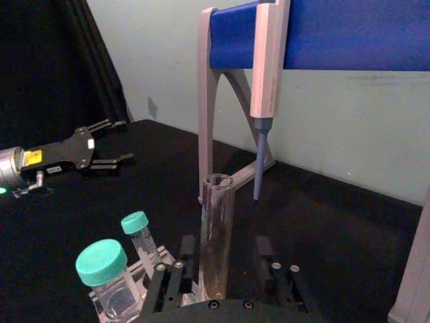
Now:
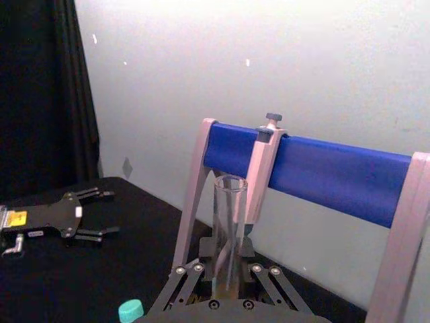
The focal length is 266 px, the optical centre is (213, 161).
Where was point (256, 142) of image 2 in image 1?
[258, 6]
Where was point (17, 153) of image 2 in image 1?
[49, 112]
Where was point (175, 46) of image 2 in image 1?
out of view
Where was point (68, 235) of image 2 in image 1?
[82, 166]
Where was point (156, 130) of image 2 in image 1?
[169, 57]
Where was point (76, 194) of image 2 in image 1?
[88, 128]
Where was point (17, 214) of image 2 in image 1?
[33, 153]
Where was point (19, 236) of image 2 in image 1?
[39, 173]
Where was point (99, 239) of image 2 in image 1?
[114, 167]
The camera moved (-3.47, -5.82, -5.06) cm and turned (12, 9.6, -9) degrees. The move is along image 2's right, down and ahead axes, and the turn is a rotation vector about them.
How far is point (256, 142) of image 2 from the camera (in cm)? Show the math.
Same point in image 1: (258, 6)
Lens distortion: small
Corrected for the turn = (258, 6) rotated by (-12, -9.6, 9) degrees = (228, 80)
Shift in y = 80 - 142 = -62 px
Pixels from centre = 80 - 161 = -81 px
Depth = (focal length · move down - pixels from centre · move ahead) / shift = (266 · (-5.82) - (-81) · (-5.06)) / (-62) = (-1548.12 - 409.86) / (-62) = -1957.98 / (-62) = 31.6 cm
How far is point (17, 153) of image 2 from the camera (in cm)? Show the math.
Same point in image 1: (49, 112)
Lens distortion: small
Corrected for the turn = (49, 112) rotated by (-12, -9.6, 9) degrees = (-7, 135)
Shift in x = -7 - 17 = -24 px
Pixels from centre = -7 - 213 = -220 px
Depth = (focal length · move right - pixels from centre · move ahead) / shift = (266 · (-3.47) - (-220) · (-5.06)) / (-24) = (-923.02 - 1113.2) / (-24) = -2036.22 / (-24) = 84.8 cm
